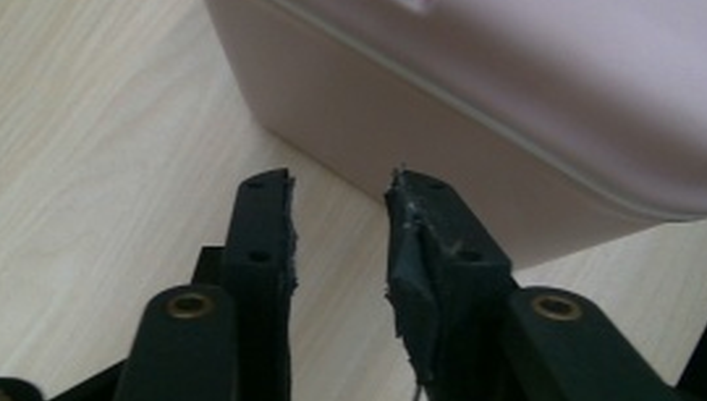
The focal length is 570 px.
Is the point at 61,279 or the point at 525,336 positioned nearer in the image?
the point at 525,336

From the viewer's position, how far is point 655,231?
25.6 cm

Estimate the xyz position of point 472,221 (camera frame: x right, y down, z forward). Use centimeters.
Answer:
(1.8, 0.3, 9.1)

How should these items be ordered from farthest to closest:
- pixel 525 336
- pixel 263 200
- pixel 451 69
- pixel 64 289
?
pixel 64 289
pixel 451 69
pixel 263 200
pixel 525 336

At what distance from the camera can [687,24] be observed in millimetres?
114

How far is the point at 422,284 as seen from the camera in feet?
0.28

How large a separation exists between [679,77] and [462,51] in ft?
0.13

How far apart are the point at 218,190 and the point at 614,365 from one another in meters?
0.21

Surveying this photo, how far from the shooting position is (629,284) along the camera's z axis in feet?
0.82

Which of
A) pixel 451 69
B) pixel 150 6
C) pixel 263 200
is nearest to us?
pixel 263 200

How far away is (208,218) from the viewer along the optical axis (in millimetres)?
248

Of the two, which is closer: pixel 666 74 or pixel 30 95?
pixel 666 74

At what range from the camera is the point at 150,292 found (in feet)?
0.78

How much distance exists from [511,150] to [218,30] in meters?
0.10

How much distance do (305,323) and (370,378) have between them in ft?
0.11

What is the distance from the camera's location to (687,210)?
123 mm

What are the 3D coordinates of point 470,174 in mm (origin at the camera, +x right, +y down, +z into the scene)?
(32, -7, 166)

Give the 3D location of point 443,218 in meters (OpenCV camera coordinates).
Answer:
(0.014, 0.003, 0.091)

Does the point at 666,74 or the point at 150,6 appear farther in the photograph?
the point at 150,6

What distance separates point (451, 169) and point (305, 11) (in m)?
0.07

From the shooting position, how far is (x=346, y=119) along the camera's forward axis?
0.18 metres

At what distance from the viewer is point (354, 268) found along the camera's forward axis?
0.806 feet

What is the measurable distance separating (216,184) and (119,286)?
6.1 cm
